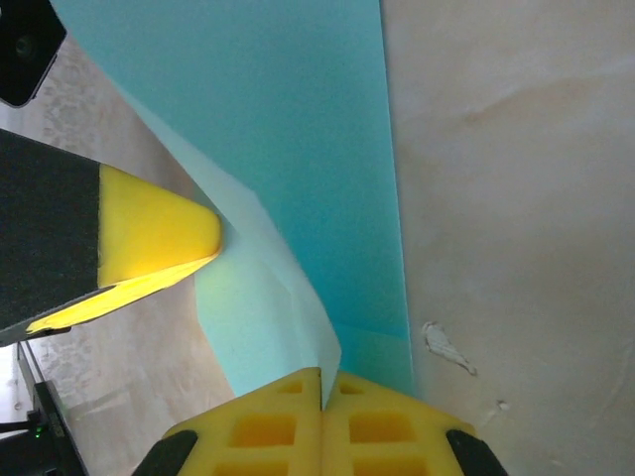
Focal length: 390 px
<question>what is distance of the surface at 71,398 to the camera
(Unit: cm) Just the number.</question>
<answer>33.0</answer>
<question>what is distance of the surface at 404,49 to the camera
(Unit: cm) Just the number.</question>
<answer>8.4</answer>
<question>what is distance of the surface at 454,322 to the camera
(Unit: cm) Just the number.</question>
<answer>7.7</answer>
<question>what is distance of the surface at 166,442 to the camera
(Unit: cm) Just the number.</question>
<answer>6.1</answer>
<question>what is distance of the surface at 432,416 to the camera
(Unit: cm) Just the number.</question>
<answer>6.7</answer>
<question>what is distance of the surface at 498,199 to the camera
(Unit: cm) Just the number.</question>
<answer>7.0</answer>
